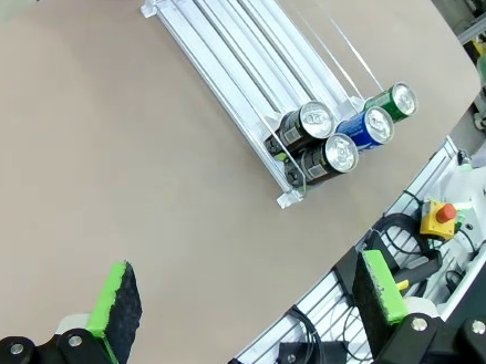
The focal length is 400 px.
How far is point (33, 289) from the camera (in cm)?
45.4
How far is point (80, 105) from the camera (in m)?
0.532
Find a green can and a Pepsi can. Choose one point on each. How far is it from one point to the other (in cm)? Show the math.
Green can: at (399, 101), depth ≈ 53.2 cm
Pepsi can: at (369, 128), depth ≈ 50.1 cm
Difference across the image ≈ 7.5 cm
Depth difference = 53.2 − 50.1 = 3.1 cm
Total distance = √(difference across the image² + depth difference²) = √(7.5² + 3.1²) = 8.1 cm
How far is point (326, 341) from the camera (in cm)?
71.1
